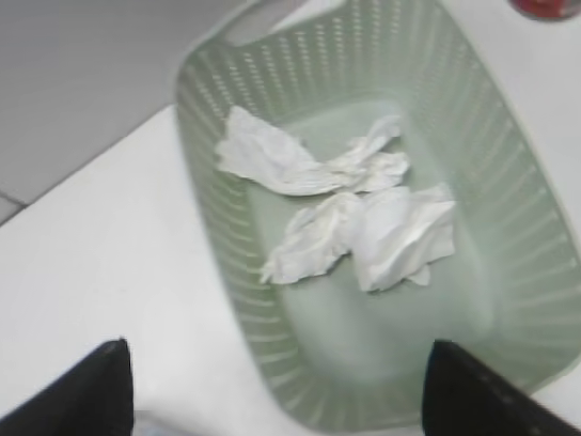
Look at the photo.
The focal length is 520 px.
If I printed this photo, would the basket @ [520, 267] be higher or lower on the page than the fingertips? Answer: higher
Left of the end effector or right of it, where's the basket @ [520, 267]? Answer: right
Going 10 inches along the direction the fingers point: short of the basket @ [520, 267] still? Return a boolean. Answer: false
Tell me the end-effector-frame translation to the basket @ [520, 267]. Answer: right 5.2 inches; down 1.6 inches; forward 6.3 inches
